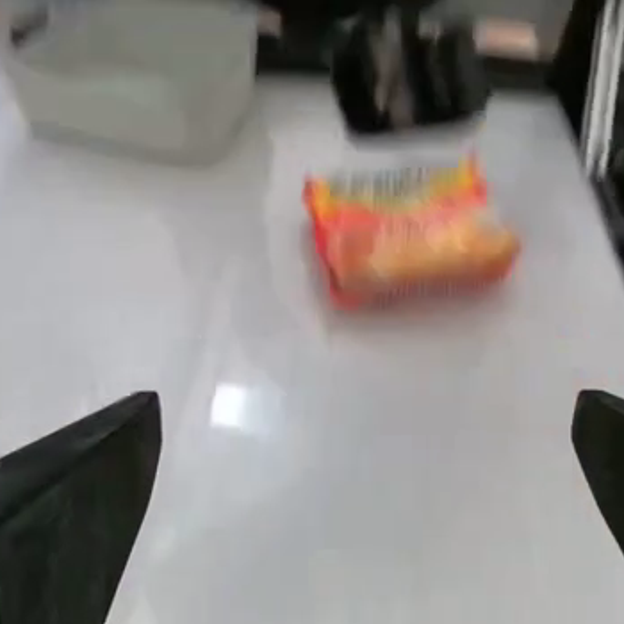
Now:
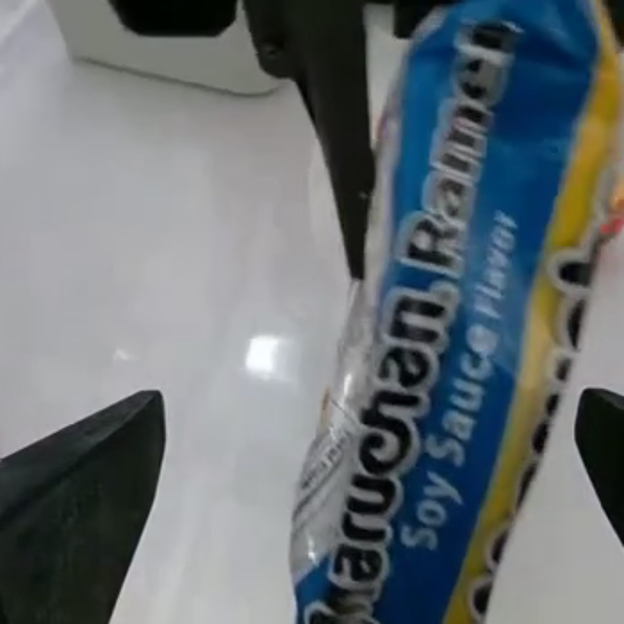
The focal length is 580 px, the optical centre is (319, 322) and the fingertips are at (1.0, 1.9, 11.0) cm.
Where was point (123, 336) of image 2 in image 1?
[87, 378]
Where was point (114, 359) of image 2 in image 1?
[79, 397]
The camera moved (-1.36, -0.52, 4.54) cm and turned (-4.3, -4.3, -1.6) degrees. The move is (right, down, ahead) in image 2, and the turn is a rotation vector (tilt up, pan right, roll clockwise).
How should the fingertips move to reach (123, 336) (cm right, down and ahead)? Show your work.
Match in image 1: (87, 378)
Lens distortion: small, but the point shifts too little to triangulate reliably
Depth by eye ≈ 30.3 cm
Right of the camera = (x - centre x) * depth / focal length = (123 - 319) * 30.3 / 580 = -10.2 cm
Down from the camera = (y - centre y) * depth / focal length = (336 - 322) * 30.3 / 580 = 0.7 cm
From the fingertips = (right, down, depth) - fingertips = (-10.2, 0.7, 30.3) - (1.0, 1.9, 11.0) = (-11.2, -1.2, 19.3) cm
Between the fingers? no
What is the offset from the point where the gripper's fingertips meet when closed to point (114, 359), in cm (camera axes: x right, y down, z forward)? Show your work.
Match in image 1: (79, 397)
Lens distortion: small, but the point shifts too little to triangulate reliably
Depth by eye ≈ 29.5 cm
Right of the camera = (x - centre x) * depth / focal length = (114 - 319) * 29.5 / 580 = -10.4 cm
Down from the camera = (y - centre y) * depth / focal length = (359 - 322) * 29.5 / 580 = 1.9 cm
From the fingertips = (right, down, depth) - fingertips = (-10.4, 1.9, 29.5) - (1.0, 1.9, 11.0) = (-11.4, 0.0, 18.5) cm
Between the fingers? no
